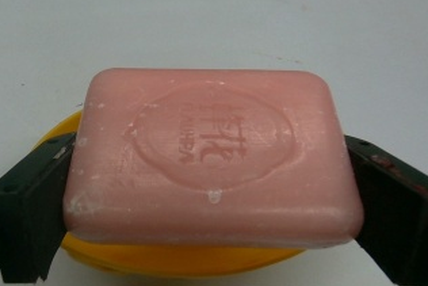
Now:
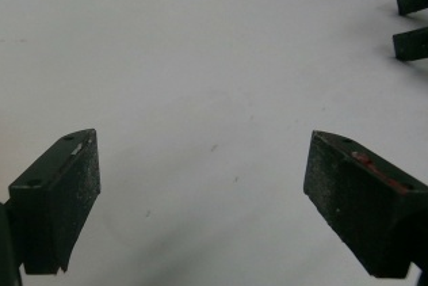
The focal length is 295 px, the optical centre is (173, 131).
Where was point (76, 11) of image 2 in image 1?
[340, 38]
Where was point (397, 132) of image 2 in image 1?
out of view
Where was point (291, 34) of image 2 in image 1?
out of view
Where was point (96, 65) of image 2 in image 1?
[371, 103]
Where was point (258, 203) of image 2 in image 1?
out of view
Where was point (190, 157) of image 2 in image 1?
out of view
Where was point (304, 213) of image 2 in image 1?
out of view
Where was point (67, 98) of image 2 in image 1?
[349, 132]
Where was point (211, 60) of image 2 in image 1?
out of view
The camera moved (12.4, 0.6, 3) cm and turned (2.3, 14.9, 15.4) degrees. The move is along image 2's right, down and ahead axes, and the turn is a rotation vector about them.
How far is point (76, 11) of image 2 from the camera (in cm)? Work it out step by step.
In image 1: (340, 38)
Lens distortion: small
Without the rotation = (340, 38) rotated by (-2.3, -14.9, -15.4) degrees = (224, 32)
Shift in x = 224 − 76 = 148 px
Pixels from centre = 224 − 173 = 51 px
Depth = (focal length × move right − pixels from centre × move ahead) / shift = (295 × 12.4 − 51 × 3) / 148 = (3658 − 153) / 148 = 3505 / 148 = 23.7 cm
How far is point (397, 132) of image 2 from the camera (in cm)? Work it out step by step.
In image 1: out of view, so can't triangulate
Depth by eye ≈ 19.5 cm
